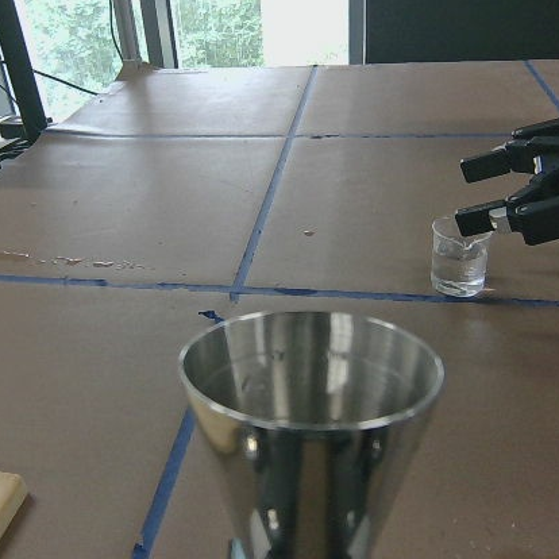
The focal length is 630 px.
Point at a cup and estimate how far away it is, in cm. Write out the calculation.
Pixel: (458, 274)
Opposite edges: (433, 255), (488, 257)
Size in the image = sqrt((488 - 433)^2 + (257 - 255)^2) = 55 px
True size: about 4.6 cm
Distance from the camera = focal length * true size / size in the image = 630 * 4.6 / 55 = 52.7 cm
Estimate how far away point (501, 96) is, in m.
1.015
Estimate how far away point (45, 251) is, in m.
0.678
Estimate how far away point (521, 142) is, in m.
0.531
